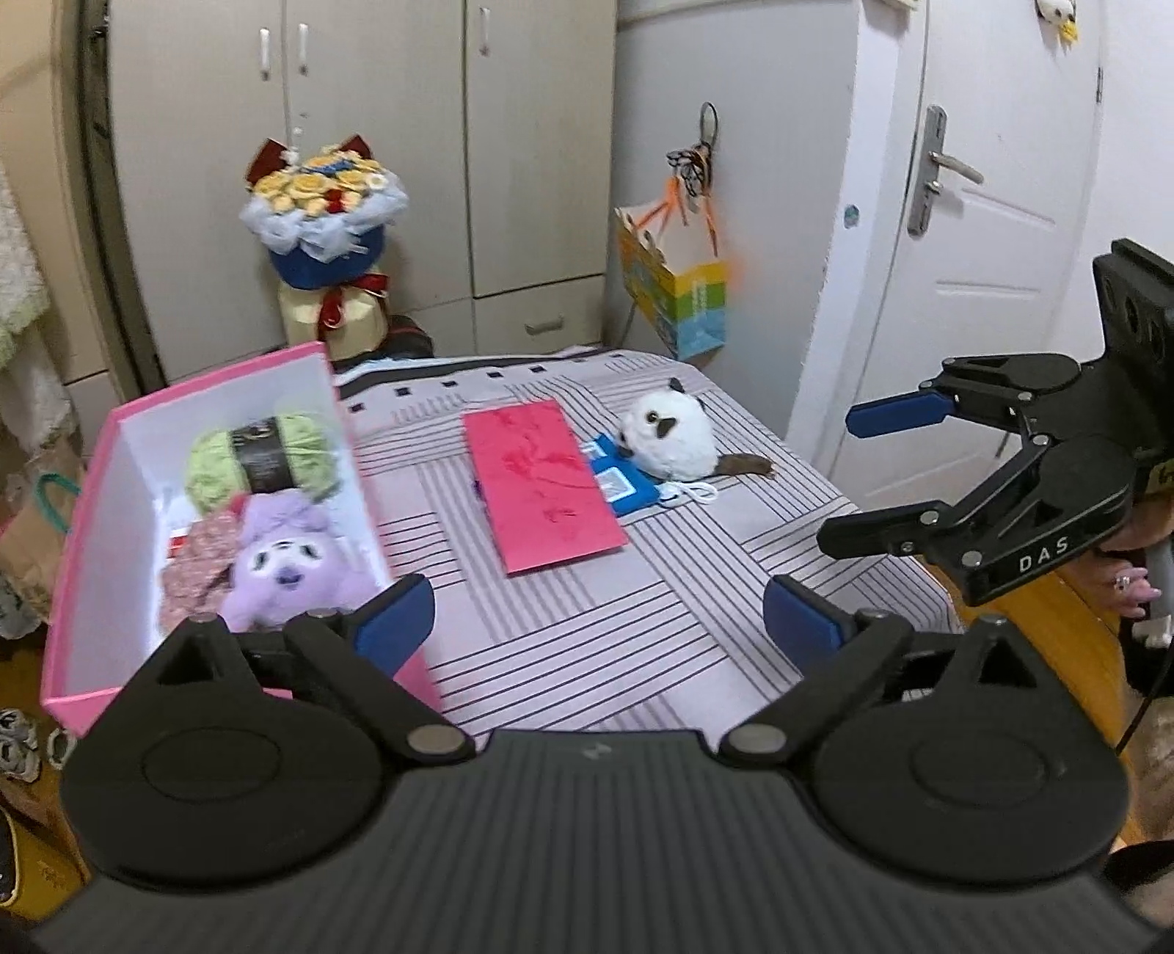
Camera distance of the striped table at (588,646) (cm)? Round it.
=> ~33 cm
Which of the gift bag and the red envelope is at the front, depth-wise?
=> The red envelope
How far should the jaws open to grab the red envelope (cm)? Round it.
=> ~9 cm
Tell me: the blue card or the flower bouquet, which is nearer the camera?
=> The blue card
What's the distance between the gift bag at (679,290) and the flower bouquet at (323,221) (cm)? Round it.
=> ~57 cm
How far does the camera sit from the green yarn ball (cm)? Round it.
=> ~35 cm
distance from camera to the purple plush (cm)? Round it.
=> ~28 cm
